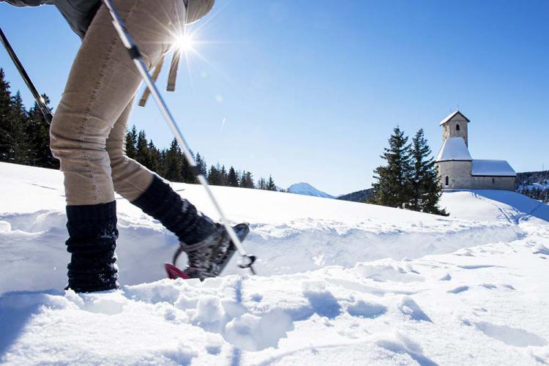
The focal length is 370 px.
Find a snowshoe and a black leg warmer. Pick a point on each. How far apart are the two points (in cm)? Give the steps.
Snowshoe: pixel (207, 255), depth ≈ 126.6 cm
Black leg warmer: pixel (92, 247), depth ≈ 113.5 cm
Difference across the image ≈ 33.6 cm
Depth difference = 126.6 - 113.5 = 13.1 cm
Total distance = √(difference across the image² + depth difference²) = √(33.6² + 13.1²) = 36.1 cm
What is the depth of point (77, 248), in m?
1.13
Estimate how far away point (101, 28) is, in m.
1.15
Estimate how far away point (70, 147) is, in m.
1.15
